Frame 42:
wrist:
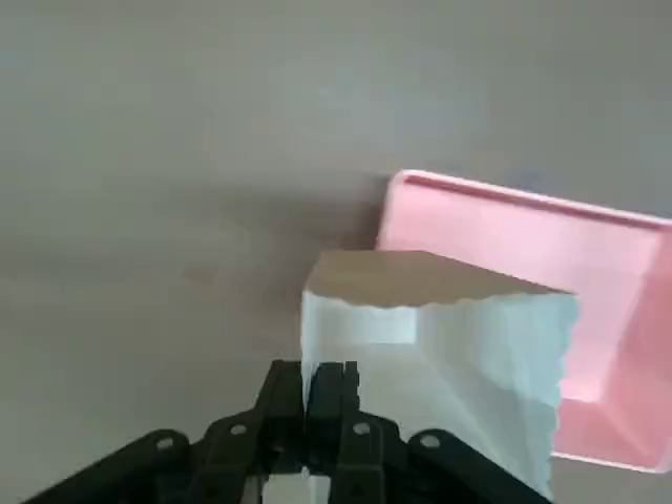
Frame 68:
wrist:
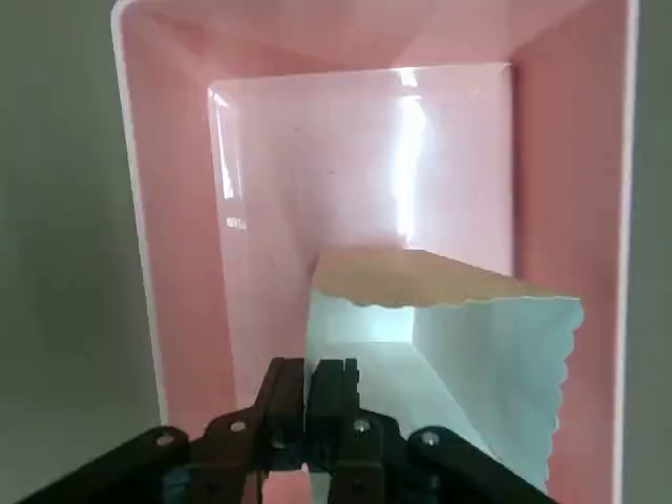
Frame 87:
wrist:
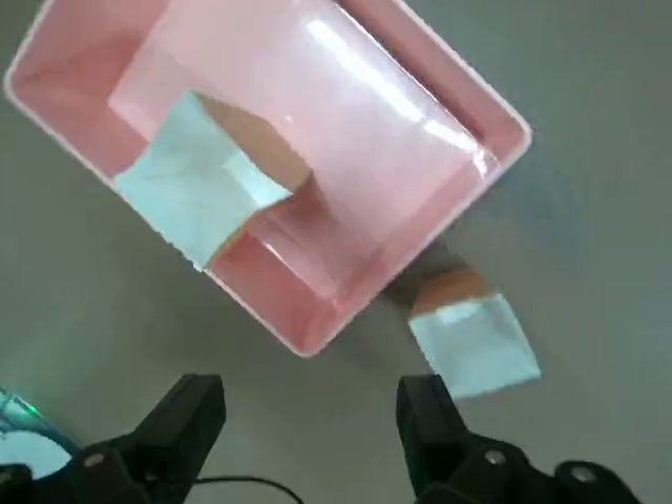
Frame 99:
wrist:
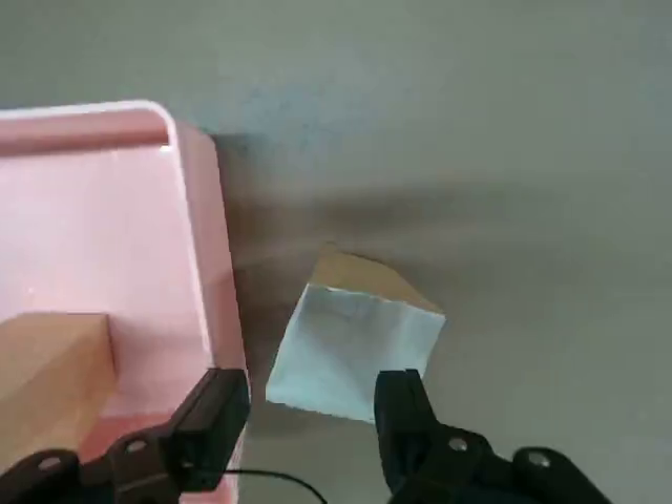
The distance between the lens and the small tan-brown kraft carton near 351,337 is 8.0 inches.
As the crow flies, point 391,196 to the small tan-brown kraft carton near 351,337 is 5.3 inches.
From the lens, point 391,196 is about 11.8 inches away.
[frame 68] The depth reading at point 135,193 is 7.6 inches.
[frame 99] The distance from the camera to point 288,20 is 10.6 inches.
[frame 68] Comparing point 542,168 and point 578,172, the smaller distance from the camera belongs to point 578,172.
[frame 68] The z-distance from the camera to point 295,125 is 11.3 inches.
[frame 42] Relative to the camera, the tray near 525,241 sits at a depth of 17.3 inches.
